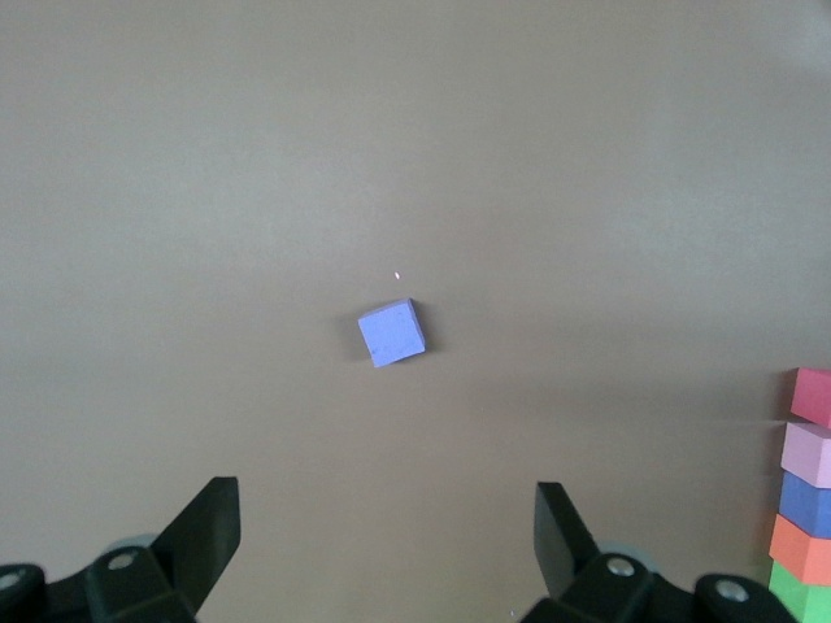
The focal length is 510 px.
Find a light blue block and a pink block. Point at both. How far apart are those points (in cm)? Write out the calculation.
Light blue block: pixel (391, 330), depth ≈ 57.8 cm
Pink block: pixel (806, 457), depth ≈ 60.1 cm
Gap across the image ≈ 52.2 cm
Depth gap = 60.1 - 57.8 = 2.3 cm
Straight-line distance = √(gap across the image² + depth gap²) = √(52.2² + 2.3²) = 52.3 cm
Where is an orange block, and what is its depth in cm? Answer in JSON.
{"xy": [803, 554], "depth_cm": 60.2}
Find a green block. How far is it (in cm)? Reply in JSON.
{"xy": [806, 600], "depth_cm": 62.0}
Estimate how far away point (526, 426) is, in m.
0.643
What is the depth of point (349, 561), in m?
0.669
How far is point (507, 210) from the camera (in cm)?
61.2
